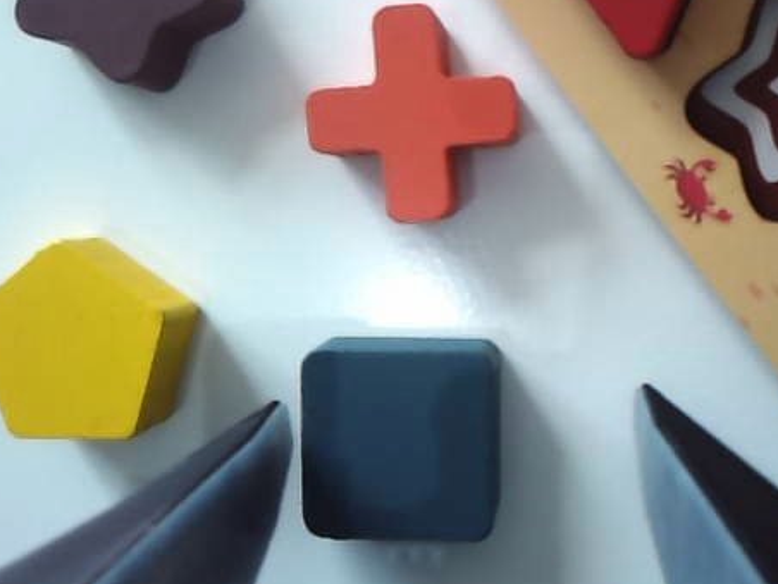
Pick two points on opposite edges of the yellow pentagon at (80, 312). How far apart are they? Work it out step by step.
Actual span: about 3.7 cm
Endpoints: (53, 244), (130, 436)
Span in pixels = sqrt((130 - 53)^2 + (436 - 244)^2) = 207 px
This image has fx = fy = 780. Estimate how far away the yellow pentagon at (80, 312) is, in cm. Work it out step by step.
Distance from the camera = focal length * actual span / span in pixels = 780 * 3.7 / 207 = 13.9 cm
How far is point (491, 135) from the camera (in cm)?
13.4
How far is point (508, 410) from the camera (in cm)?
15.2
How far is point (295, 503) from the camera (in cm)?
15.8
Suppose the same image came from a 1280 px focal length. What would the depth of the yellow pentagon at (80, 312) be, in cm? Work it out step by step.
Distance from the camera = focal length * actual span / span in pixels = 1280 * 3.7 / 207 = 22.9 cm
